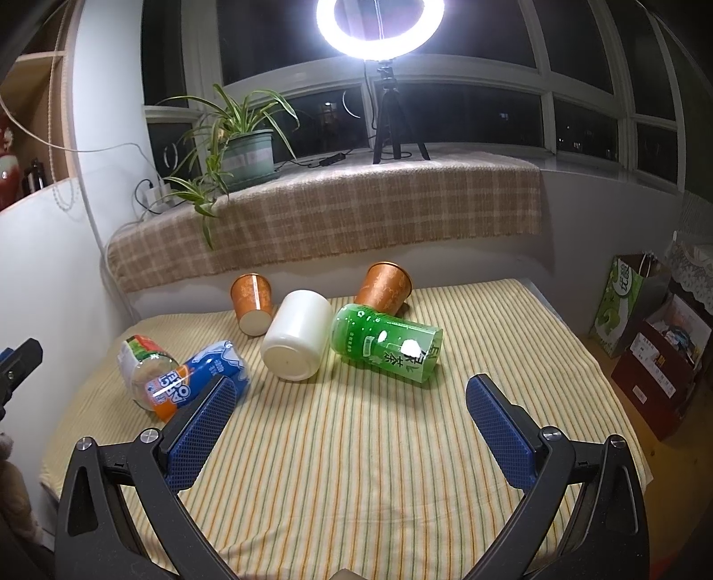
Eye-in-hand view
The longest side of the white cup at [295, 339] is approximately 0.113 m.
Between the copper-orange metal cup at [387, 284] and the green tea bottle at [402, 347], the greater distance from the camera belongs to the copper-orange metal cup.
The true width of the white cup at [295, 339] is 0.067 m.
